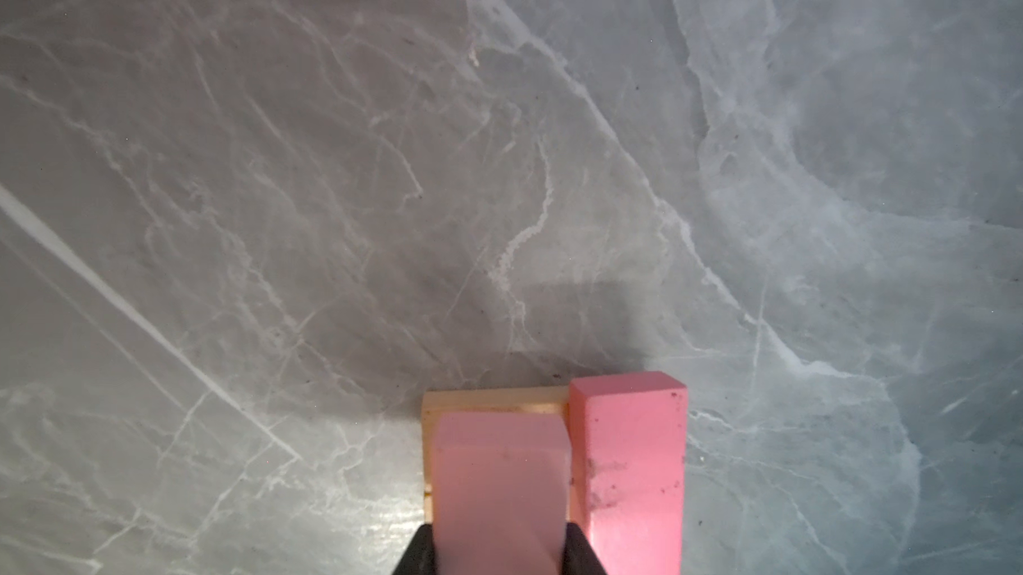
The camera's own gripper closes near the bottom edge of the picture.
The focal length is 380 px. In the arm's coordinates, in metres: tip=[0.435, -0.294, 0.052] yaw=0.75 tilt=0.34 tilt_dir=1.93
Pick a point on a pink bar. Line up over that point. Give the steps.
Pink bar: at (499, 456)
Spot straight below the gripper: (496, 548)
Offset right in the picture ≈ -0.001 m
Offset up in the picture ≈ 0.028 m
Picture right, in the arm's axes = (cos(yaw), sin(yaw)) = (cos(0.75), sin(0.75)) = (0.732, 0.682)
Picture up, in the arm's axes = (-sin(yaw), cos(yaw)) = (-0.682, 0.732)
Move = offset right · picture right + offset up · picture up = -0.001 · (0.732, 0.682) + 0.028 · (-0.682, 0.732) = (-0.020, 0.020) m
Target = tip + move = (0.435, -0.294) + (-0.020, 0.020) = (0.415, -0.274) m
Distance to move = √((-0.020)² + 0.020²) = 0.028 m
Lined up before the move (within 0.02 m)? 0.028 ≥ 0.02, so no
